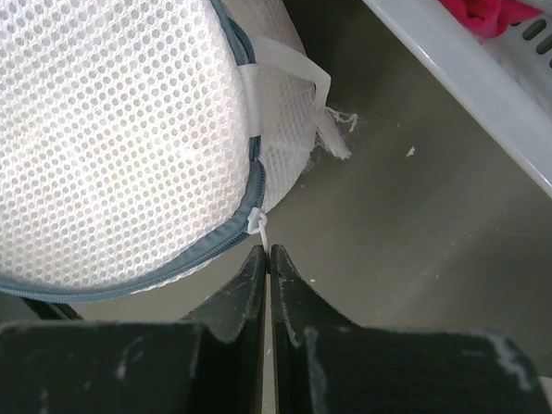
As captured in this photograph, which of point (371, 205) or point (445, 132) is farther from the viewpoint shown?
point (371, 205)

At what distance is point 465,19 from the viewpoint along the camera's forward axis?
0.420 feet

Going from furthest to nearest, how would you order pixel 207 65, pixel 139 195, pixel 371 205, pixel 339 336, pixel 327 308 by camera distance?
pixel 371 205 → pixel 139 195 → pixel 207 65 → pixel 327 308 → pixel 339 336

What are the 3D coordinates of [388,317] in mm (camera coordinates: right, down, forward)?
(75, 73, 240)

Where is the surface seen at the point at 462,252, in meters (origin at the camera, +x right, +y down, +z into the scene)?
(0.111, 0.027, 0.215)

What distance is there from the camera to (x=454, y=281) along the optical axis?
0.22 metres

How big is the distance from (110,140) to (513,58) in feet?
0.61

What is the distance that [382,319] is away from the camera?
24.2cm

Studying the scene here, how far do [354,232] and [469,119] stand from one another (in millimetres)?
93

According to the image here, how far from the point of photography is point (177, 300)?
0.30 m

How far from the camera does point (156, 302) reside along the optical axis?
307 millimetres

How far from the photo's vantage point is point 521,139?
10.3 centimetres

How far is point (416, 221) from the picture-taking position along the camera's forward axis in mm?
220

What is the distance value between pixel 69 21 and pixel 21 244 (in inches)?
3.44

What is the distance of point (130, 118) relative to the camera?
0.417 ft

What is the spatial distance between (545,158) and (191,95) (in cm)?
10.9

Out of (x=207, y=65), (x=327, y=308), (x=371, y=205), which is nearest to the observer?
(x=327, y=308)

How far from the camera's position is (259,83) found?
132mm

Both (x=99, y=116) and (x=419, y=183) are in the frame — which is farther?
(x=419, y=183)

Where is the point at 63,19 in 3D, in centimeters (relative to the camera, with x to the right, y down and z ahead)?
(-6.7, -5.9, 11.3)

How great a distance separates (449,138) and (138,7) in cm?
16.9

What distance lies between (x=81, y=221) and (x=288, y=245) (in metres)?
0.14

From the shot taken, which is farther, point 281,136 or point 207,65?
point 281,136
